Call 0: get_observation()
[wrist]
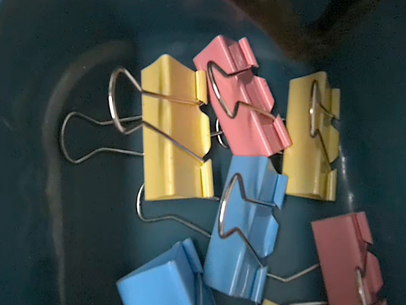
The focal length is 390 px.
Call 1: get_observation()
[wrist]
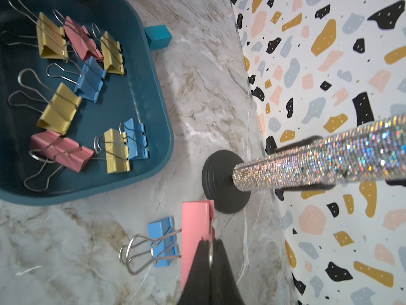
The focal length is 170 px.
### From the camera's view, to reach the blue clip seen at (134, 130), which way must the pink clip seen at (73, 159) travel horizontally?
right

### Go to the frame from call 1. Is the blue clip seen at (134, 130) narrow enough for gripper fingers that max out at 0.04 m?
yes

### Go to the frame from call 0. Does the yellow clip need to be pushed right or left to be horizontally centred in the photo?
left

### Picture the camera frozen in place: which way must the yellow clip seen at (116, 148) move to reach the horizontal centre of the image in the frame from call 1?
right

